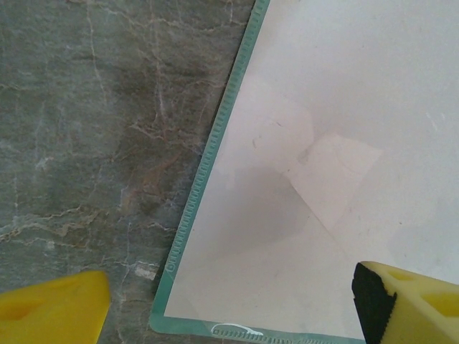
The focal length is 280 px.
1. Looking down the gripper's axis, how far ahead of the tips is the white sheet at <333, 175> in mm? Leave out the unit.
34
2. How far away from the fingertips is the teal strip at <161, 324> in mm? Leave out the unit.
45
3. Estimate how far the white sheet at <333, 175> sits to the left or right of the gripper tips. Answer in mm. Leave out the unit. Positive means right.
42
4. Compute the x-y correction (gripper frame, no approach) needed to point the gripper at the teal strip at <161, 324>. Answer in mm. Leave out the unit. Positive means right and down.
-28, 35
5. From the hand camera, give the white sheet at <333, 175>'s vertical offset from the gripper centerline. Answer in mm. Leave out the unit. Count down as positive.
-21
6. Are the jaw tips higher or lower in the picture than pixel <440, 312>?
higher
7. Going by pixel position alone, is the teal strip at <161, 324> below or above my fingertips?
below
